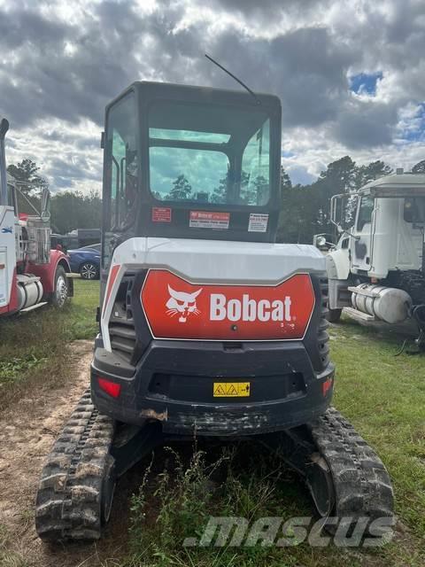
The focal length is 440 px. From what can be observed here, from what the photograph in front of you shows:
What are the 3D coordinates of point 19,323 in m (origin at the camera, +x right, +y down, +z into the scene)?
(-3.38, 0.70, 7.67)

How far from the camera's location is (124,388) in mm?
2623

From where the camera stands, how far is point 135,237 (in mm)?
2834

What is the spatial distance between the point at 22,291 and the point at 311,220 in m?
9.09

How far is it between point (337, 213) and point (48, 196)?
19.1 ft

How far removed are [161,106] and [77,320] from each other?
6411 mm

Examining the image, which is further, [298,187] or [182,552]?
[298,187]

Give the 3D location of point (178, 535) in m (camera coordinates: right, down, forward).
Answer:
(-0.20, 1.44, 2.51)

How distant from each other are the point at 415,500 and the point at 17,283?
6.86 meters

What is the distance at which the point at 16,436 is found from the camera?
12.8 feet

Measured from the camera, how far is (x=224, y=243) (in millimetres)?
2988

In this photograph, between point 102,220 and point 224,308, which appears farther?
point 102,220

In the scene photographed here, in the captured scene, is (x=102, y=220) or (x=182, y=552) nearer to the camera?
(x=182, y=552)

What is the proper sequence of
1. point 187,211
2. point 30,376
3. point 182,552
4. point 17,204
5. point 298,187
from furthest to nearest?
point 298,187 → point 17,204 → point 30,376 → point 187,211 → point 182,552

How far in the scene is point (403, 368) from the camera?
650 centimetres

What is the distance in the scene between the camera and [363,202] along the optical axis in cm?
896

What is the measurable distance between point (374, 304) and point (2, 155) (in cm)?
672

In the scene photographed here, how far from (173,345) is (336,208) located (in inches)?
294

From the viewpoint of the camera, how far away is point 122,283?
8.99 feet

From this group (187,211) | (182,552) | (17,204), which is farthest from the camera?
(17,204)

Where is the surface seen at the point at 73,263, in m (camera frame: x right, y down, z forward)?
(-5.71, -0.82, 17.98)

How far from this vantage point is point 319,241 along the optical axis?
10039mm

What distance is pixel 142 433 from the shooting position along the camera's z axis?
3.00 metres
